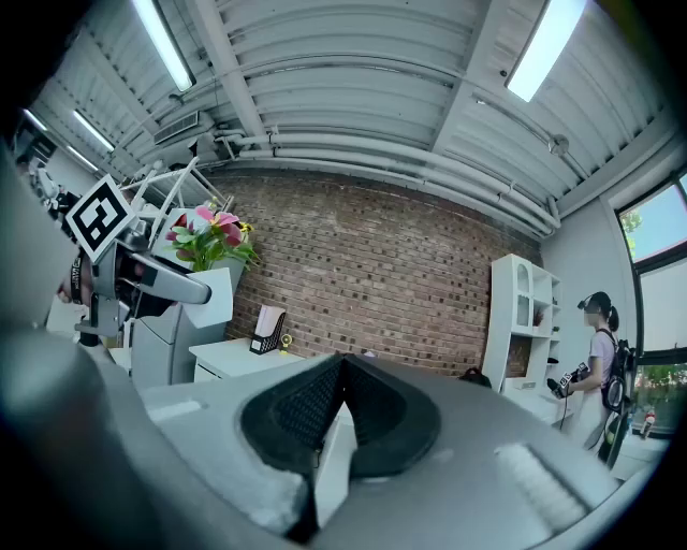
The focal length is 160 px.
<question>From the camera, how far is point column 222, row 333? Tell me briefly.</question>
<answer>About 119 centimetres from the camera.</answer>
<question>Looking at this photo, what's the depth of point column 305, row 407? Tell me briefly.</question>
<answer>Approximately 7 centimetres.</answer>
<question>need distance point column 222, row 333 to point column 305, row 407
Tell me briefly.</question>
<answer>Close to 160 centimetres.</answer>
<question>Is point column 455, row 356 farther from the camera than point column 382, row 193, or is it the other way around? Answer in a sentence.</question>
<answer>Point column 382, row 193 is farther.</answer>
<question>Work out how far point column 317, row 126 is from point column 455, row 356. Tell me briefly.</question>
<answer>Around 268 centimetres, point to point.</answer>
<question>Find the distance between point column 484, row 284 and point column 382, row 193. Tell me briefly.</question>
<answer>Straight line: 136 centimetres.</answer>
